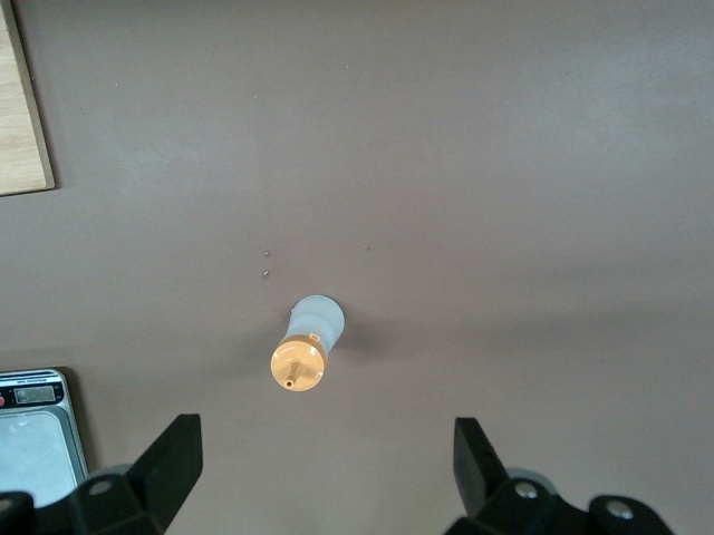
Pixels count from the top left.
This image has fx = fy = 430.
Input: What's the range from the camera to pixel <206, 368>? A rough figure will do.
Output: 59 centimeters
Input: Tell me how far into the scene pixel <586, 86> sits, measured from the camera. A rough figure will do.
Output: 51 centimeters
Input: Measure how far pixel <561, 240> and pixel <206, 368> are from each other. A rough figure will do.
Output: 50 centimeters
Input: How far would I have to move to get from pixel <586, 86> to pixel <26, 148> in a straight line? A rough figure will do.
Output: 70 centimeters
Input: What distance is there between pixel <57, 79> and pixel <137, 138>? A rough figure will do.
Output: 12 centimeters
